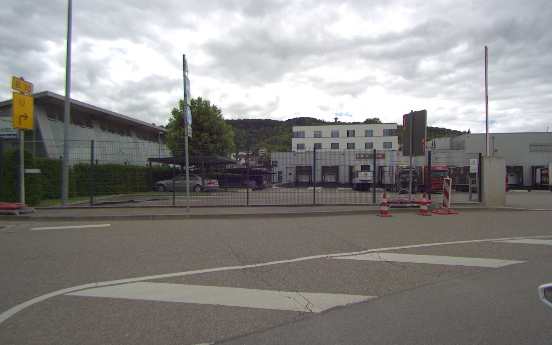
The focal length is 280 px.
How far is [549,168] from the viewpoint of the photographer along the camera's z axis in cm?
3927

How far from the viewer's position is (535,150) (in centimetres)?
5084

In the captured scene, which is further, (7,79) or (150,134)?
(150,134)

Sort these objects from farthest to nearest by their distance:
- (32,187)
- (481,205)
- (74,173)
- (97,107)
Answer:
(97,107) > (74,173) > (481,205) > (32,187)

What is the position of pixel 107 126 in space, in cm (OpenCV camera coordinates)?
(-2375, -638, 3930)

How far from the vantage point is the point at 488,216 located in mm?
9679

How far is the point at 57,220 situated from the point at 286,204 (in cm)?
662

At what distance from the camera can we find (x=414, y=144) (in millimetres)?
10633

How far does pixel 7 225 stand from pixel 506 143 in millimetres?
66270

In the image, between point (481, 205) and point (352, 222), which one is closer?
point (352, 222)

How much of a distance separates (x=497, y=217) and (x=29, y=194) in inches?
594

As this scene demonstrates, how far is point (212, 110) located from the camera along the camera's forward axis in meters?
27.5

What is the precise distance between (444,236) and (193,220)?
20.1ft

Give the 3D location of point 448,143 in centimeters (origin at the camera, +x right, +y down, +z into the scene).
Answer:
(3577, -618, 5926)

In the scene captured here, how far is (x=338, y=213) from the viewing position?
30.2 ft

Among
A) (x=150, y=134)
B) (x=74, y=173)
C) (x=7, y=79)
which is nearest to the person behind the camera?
(x=7, y=79)

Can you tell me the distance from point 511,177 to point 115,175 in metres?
62.8

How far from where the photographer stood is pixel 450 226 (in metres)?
7.65

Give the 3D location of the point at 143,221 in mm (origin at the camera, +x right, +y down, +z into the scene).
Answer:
(-3434, 1157, 7224)

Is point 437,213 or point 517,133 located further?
point 517,133

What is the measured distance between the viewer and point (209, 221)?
24.4 feet

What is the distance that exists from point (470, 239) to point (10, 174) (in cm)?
1309

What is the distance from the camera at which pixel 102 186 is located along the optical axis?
54.5ft
